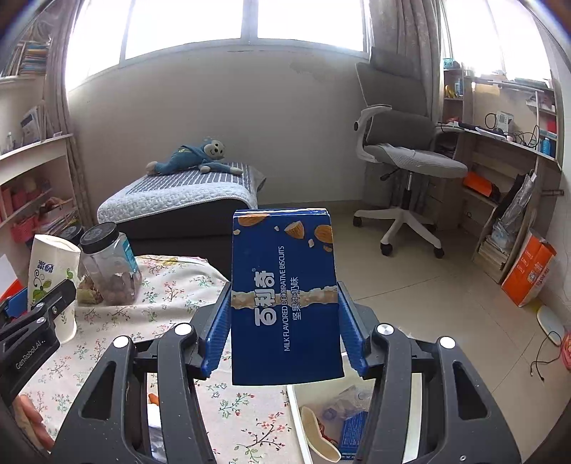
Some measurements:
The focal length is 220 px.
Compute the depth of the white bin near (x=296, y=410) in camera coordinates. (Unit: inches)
8.4 in

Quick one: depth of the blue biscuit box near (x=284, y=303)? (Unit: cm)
10.3 cm

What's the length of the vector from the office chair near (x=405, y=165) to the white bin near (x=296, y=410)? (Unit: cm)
88.7 cm

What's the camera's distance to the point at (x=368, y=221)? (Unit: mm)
1312 mm

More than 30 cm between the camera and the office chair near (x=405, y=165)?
yes

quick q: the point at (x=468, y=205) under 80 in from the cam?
yes

